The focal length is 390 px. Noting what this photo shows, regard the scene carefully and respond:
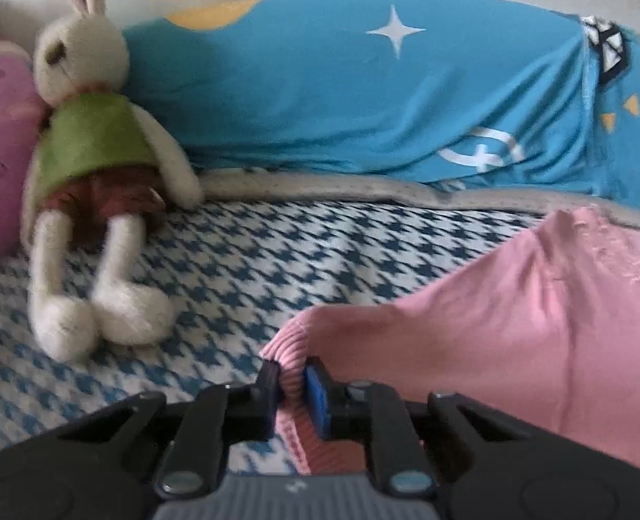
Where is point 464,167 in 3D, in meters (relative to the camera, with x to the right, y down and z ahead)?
(0.127, -0.081, 0.317)

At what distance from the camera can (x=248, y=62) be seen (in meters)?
0.32

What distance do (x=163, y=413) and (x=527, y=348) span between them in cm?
18.4

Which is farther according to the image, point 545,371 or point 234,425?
point 545,371

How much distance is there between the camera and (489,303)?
8.35 inches

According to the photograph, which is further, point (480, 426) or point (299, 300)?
point (299, 300)

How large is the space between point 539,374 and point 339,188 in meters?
0.21

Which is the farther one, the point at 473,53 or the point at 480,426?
the point at 473,53

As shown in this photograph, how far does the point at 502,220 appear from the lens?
0.29 metres

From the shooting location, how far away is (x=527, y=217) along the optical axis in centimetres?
28.7

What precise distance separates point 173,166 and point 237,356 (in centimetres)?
18.2

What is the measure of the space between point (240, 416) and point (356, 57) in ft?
1.01

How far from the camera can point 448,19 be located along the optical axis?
10.95 inches

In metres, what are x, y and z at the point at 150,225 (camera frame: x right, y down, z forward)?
(-0.129, -0.027, 0.276)

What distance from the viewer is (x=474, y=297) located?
21.7cm

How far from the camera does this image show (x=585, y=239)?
0.812ft

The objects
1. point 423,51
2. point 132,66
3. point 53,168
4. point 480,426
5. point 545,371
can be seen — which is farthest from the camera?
point 132,66

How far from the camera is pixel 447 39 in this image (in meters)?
0.28

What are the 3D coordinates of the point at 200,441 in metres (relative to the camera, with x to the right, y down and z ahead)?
(-0.024, 0.037, 0.070)

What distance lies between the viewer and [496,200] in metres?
0.30

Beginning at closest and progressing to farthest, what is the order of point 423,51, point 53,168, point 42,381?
point 42,381, point 53,168, point 423,51

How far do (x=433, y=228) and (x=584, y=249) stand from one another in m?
0.12

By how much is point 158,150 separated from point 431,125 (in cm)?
23.6
